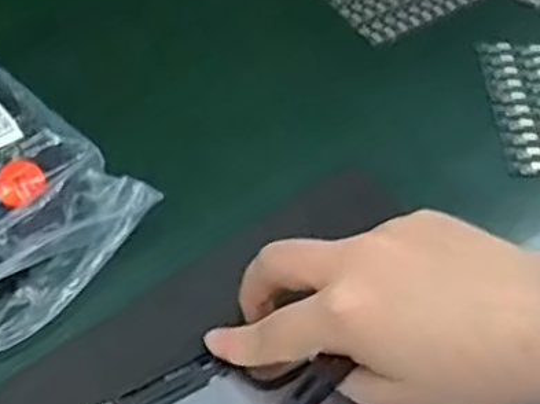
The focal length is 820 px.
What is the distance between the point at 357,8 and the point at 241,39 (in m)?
0.080

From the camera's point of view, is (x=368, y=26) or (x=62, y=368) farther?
(x=368, y=26)

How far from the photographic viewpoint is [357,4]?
1.735ft

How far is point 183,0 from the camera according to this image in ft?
1.691

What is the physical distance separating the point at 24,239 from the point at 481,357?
0.665ft

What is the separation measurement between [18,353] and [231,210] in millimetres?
135

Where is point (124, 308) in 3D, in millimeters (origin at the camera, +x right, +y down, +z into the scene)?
(-72, 53, 406)

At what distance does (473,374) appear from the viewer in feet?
0.950

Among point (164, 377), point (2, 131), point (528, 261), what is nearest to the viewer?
point (528, 261)

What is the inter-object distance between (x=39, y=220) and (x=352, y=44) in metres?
0.233

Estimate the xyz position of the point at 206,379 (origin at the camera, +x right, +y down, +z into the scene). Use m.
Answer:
(-0.027, 0.073, 0.349)

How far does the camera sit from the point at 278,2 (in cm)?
51.9

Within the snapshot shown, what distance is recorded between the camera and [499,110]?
496 millimetres

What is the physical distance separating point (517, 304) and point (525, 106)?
9.21 inches

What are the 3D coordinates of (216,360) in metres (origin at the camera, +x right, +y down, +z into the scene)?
(-0.023, 0.066, 0.352)

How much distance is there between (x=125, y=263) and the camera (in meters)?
0.426

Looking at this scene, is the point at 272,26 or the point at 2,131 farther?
the point at 272,26

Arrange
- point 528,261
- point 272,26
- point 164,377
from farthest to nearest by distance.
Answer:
point 272,26 > point 164,377 > point 528,261

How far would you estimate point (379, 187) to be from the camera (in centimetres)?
45.3

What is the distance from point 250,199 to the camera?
45.0 centimetres

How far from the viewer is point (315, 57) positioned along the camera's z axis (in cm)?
50.3

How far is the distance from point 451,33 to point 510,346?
28.3 centimetres
